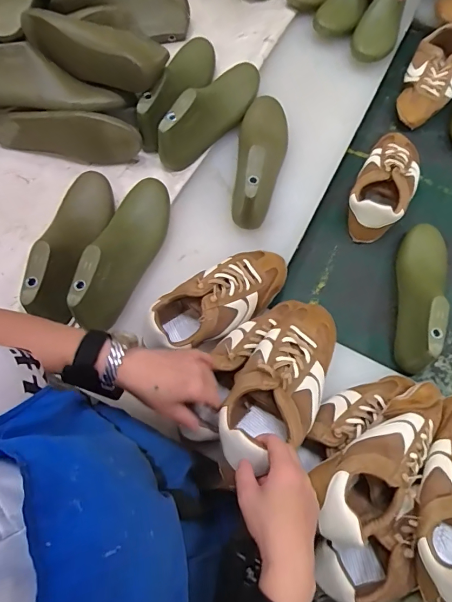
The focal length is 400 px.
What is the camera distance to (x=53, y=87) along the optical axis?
27.12 inches

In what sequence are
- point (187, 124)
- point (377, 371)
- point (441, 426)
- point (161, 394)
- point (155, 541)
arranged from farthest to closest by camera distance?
point (187, 124)
point (377, 371)
point (441, 426)
point (161, 394)
point (155, 541)

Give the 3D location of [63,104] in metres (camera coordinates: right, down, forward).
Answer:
(-0.275, -0.332, 0.672)

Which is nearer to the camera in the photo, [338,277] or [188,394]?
[188,394]

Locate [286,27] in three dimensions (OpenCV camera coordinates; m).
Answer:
(0.133, -0.600, 0.872)

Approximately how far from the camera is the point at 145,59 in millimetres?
654

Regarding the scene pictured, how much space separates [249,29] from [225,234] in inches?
19.86

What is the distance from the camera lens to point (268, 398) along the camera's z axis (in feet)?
1.605

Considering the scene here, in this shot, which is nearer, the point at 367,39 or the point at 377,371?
the point at 377,371

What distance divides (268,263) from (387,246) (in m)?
0.263

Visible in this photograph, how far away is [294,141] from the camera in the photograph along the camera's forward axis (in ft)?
2.568

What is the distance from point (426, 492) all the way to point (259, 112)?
645 mm

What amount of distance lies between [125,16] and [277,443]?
838mm

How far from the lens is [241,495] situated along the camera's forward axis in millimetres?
377

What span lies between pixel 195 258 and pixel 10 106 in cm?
41.6

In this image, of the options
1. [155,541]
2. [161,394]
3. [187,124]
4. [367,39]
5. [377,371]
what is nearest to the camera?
[155,541]

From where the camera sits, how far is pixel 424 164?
2.735 ft

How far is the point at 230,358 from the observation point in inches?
21.18

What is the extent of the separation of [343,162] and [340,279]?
0.840 ft

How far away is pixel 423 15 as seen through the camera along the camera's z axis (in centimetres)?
94.2

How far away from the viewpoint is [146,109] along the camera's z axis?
0.677m

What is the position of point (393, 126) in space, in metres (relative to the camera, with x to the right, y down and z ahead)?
(0.363, -0.379, 0.863)

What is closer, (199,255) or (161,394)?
(161,394)
